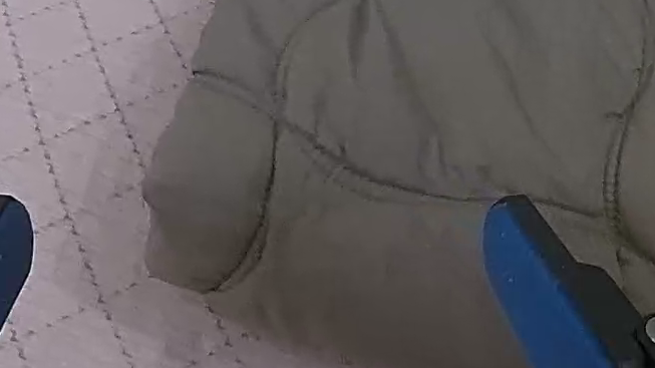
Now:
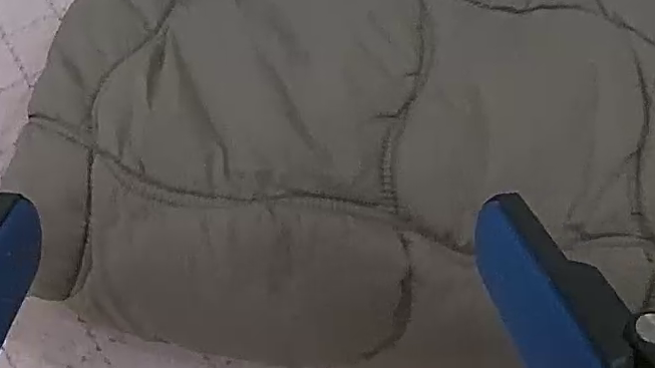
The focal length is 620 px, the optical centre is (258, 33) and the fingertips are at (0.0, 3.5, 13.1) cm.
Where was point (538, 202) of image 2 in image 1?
out of view
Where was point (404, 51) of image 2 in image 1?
[630, 44]
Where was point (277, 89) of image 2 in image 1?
[502, 71]
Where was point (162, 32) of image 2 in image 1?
out of view
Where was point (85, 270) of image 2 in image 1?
[250, 264]
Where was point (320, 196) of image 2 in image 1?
[546, 201]
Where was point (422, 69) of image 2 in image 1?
[646, 67]
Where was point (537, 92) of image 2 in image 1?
out of view
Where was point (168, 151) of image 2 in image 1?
[375, 133]
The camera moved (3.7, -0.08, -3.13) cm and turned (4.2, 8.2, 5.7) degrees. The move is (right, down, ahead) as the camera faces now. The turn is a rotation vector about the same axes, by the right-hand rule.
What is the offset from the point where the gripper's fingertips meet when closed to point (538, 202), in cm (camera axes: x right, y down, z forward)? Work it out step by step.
Same point in image 1: out of view, so can't triangulate
Depth by eye ≈ 17.1 cm
Right of the camera ≈ 8.5 cm
Down from the camera ≈ 5.2 cm
From the fingertips = (right, down, depth) - fingertips = (8.5, 5.2, 17.1) - (0.0, 3.5, 13.1) = (8.5, 1.7, 4.0) cm
Between the fingers? no
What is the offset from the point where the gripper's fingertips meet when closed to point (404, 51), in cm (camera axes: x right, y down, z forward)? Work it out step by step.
Same point in image 1: (630, 44)
Lens distortion: too large to triangulate
Depth by eye ≈ 20.0 cm
Right of the camera = (x - centre x) × depth / focal length = (404 - 258) × 20.0 / 620 = 4.7 cm
Down from the camera = (y - centre y) × depth / focal length = (51 - 33) × 20.0 / 620 = 0.6 cm
From the fingertips = (right, down, depth) - fingertips = (4.7, 0.6, 20.0) - (0.0, 3.5, 13.1) = (4.7, -2.9, 6.9) cm
Between the fingers? no
